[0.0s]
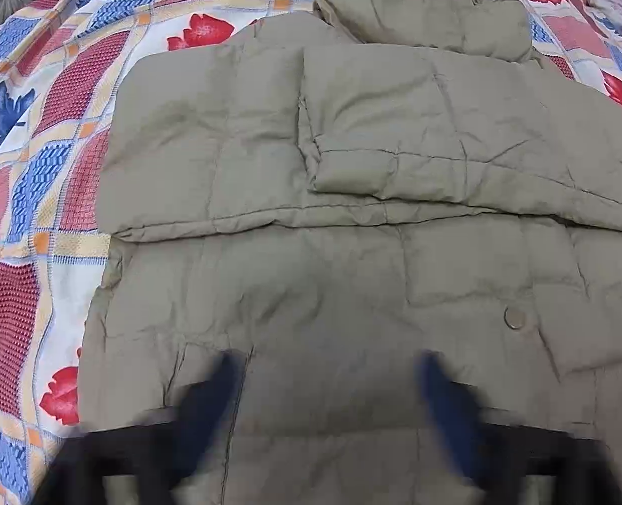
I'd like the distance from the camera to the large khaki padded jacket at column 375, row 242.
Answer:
Roughly 17.3 centimetres
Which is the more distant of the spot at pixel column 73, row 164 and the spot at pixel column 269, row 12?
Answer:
The spot at pixel column 269, row 12
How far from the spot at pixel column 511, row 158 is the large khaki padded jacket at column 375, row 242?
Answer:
Roughly 11.2 centimetres
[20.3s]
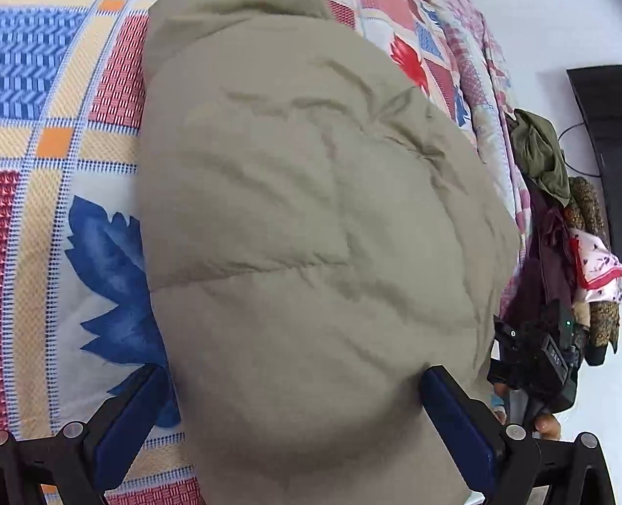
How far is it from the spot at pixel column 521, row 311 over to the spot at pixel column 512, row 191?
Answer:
Roughly 26.6 centimetres
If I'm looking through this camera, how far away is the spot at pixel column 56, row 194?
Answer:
Roughly 10.9 centimetres
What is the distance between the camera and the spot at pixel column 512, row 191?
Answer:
Roughly 57.1 centimetres
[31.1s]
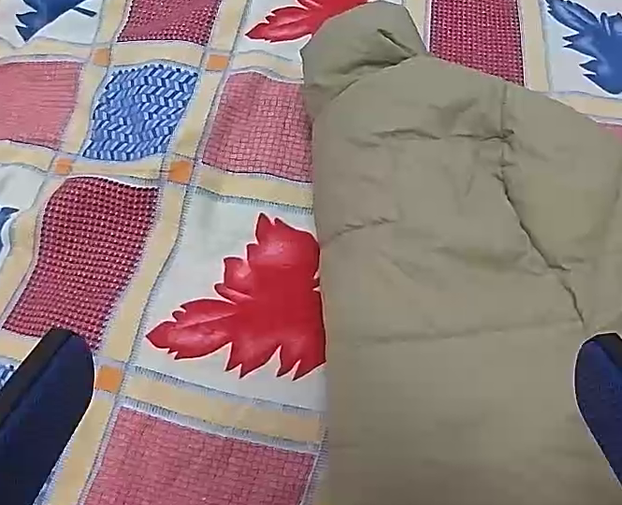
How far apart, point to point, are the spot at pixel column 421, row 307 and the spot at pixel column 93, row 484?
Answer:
Roughly 26.0 centimetres
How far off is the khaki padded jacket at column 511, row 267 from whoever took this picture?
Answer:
Roughly 31.5 centimetres
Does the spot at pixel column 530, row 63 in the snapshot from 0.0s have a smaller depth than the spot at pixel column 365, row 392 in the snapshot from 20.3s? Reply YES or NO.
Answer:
NO
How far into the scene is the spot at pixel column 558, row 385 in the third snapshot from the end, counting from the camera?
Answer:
Roughly 13.3 centimetres
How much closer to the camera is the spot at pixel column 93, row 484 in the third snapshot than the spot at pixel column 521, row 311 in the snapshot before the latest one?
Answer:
15.5 centimetres
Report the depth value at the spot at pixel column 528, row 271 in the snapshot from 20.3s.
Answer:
Roughly 53.5 centimetres
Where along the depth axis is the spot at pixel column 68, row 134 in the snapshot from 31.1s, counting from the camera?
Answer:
Roughly 47.8 centimetres
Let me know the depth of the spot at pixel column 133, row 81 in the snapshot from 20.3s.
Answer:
Roughly 14.1 centimetres
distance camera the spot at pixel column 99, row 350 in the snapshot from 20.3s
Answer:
Roughly 11.9 centimetres
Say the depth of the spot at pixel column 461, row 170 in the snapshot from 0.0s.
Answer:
Roughly 16.8 centimetres
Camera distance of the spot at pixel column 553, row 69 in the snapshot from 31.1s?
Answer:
Roughly 49.9 centimetres
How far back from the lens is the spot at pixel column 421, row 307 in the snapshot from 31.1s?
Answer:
Roughly 31.5 centimetres
